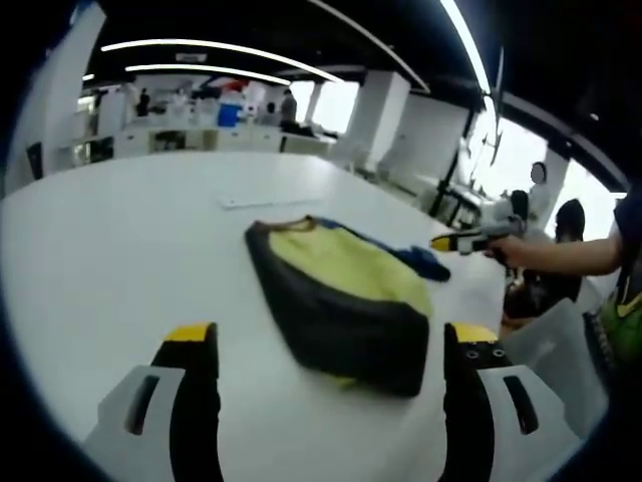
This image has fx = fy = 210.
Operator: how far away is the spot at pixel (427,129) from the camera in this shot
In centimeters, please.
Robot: roughly 409.4 cm
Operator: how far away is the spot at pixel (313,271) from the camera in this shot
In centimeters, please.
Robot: roughly 31.9 cm
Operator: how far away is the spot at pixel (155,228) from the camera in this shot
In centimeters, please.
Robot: roughly 29.9 cm
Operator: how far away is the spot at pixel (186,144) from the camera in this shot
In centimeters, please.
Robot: roughly 358.3 cm
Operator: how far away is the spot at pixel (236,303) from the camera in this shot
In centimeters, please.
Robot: roughly 23.9 cm
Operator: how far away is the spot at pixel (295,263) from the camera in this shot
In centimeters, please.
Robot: roughly 32.3 cm
